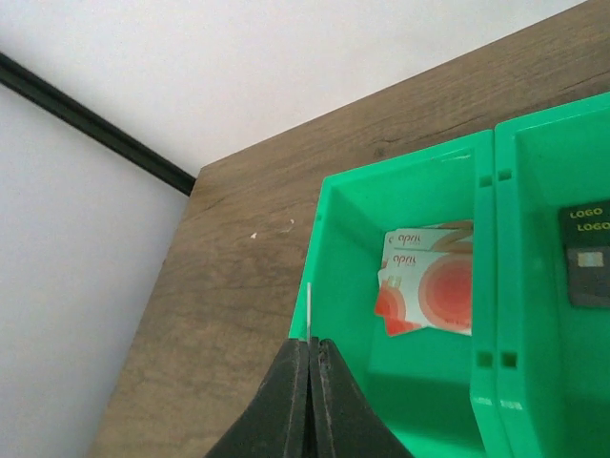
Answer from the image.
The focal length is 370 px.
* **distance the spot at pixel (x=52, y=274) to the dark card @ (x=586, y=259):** 61.5 cm.
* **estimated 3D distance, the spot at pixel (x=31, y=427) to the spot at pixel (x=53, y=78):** 48.1 cm.
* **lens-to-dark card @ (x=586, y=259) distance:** 20.6 cm.
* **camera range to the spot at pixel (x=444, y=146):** 21.9 cm.
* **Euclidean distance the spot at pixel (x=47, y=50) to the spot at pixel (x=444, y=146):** 52.3 cm.
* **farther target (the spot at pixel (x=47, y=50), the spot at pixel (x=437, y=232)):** The spot at pixel (x=47, y=50).
